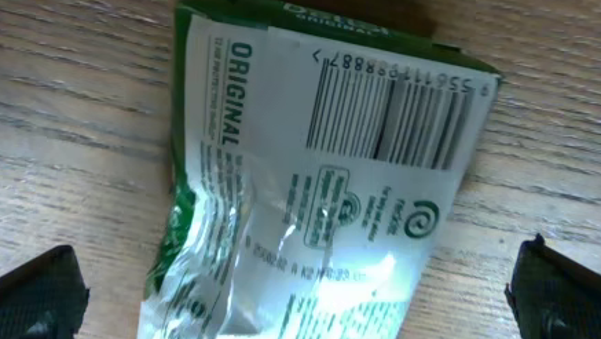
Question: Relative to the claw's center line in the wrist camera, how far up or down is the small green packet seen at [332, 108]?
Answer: up 41 mm

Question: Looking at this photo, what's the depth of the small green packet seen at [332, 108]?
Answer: 70 mm

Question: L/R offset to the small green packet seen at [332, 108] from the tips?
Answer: right 6 mm

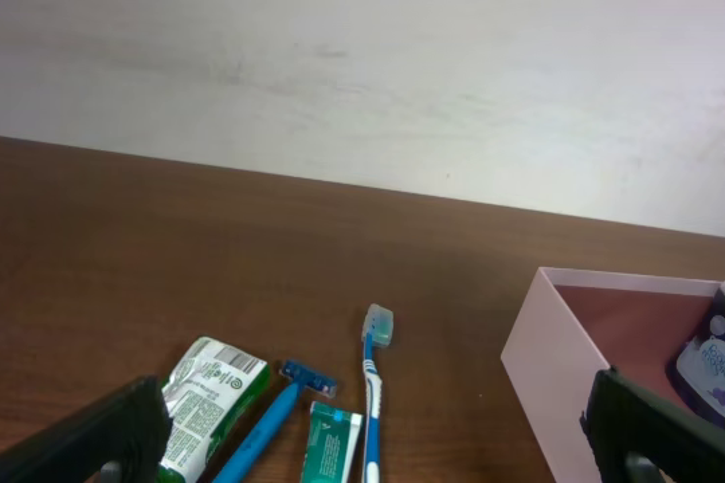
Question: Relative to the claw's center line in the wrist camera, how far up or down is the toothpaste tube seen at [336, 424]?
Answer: down 149 mm

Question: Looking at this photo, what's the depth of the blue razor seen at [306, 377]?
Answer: 300 mm

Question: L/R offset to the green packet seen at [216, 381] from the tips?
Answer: left 97 mm

